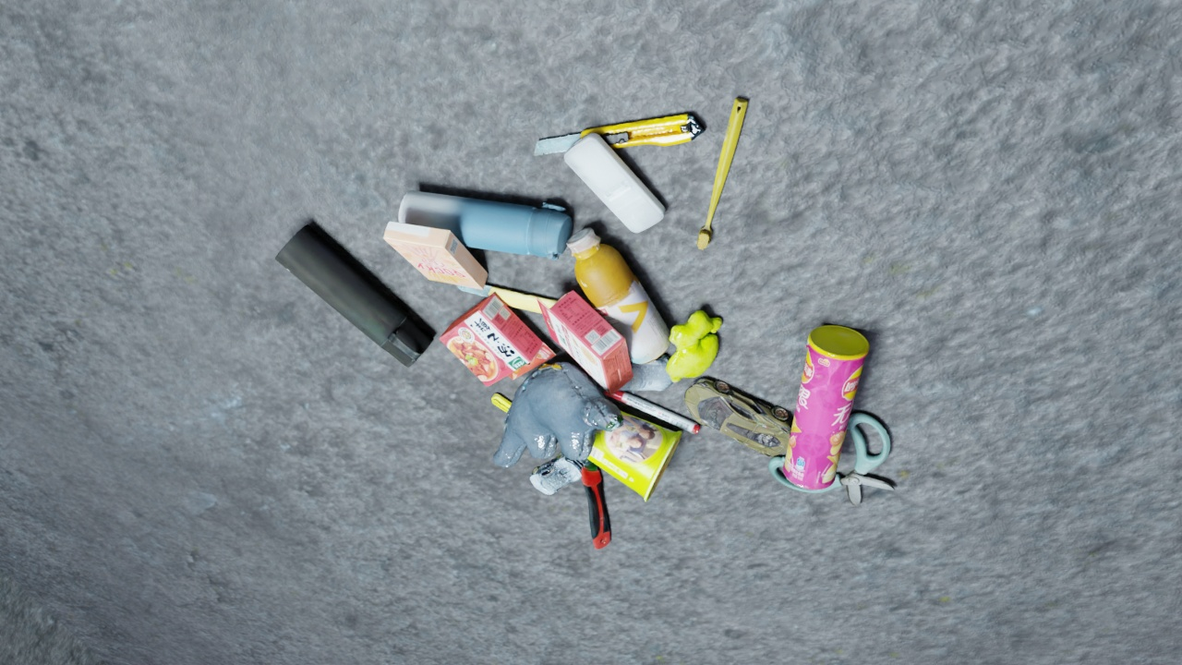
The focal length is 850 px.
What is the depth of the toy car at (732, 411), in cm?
115.6
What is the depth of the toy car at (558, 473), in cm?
134.5
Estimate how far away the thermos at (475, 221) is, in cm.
108.3
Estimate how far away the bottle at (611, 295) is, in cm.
108.0
